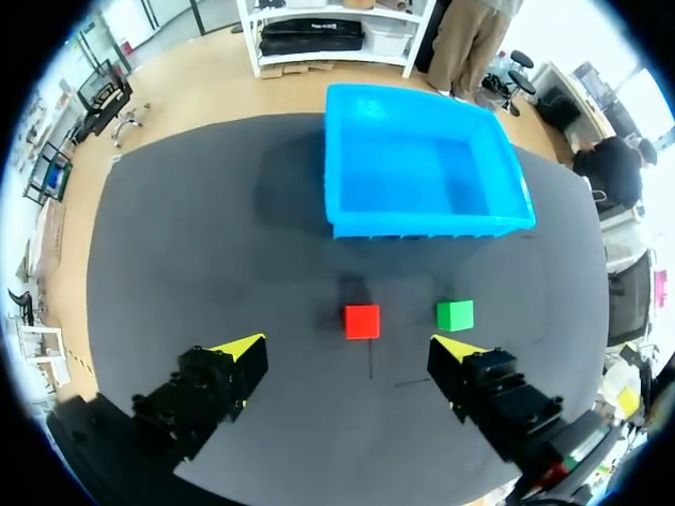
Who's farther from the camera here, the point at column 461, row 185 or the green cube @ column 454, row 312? The point at column 461, row 185 is the farther one.
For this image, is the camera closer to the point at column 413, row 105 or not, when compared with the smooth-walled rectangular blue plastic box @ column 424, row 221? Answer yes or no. no
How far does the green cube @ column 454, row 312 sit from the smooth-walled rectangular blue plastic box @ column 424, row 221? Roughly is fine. My estimate is 10cm.
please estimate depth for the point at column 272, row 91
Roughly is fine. Close to 116cm.
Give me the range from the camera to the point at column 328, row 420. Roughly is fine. Looks like 19cm.
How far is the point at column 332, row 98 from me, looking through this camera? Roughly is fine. That's 19cm.
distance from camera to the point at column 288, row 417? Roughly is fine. Approximately 19cm.
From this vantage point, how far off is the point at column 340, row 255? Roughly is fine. 23cm.
